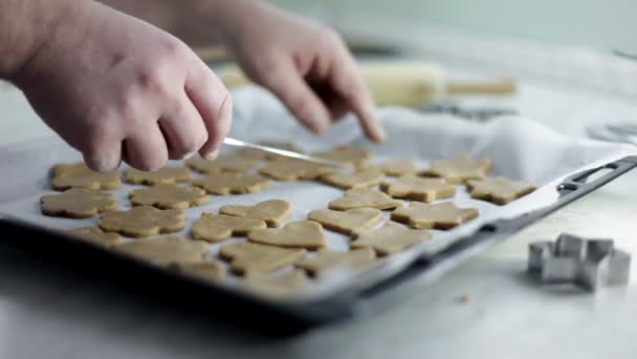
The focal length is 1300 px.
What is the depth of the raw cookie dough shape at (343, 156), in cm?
114.3
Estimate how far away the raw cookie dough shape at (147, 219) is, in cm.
94.0
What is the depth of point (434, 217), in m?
0.96
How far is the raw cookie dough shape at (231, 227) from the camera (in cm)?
93.4
